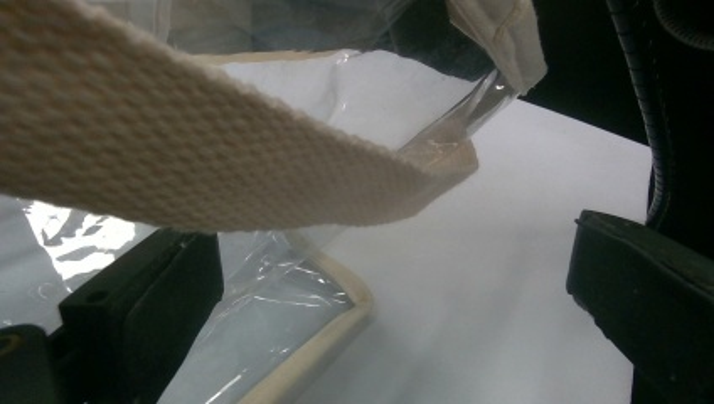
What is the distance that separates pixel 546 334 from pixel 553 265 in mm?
68

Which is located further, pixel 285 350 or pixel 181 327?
pixel 285 350

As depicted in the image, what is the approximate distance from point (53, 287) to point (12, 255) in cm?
3.2

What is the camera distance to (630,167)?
444 millimetres

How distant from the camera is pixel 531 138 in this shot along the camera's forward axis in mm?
461

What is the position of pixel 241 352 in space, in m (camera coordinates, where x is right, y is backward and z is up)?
(-0.050, -0.158, -0.065)

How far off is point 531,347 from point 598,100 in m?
0.528

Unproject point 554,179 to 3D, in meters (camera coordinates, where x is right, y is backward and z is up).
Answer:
(0.204, -0.377, 0.024)

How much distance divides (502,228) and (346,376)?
17.9 cm

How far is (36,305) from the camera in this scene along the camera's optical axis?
0.161 m

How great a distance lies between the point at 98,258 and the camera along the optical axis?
18.7 centimetres

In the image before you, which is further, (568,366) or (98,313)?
(568,366)

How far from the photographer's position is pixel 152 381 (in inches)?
2.45

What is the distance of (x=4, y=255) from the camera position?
0.179 meters

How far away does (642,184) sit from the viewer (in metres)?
0.409

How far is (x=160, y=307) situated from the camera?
6.4 cm

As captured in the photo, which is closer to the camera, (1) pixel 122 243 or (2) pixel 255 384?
(2) pixel 255 384

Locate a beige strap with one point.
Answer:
(170, 142)
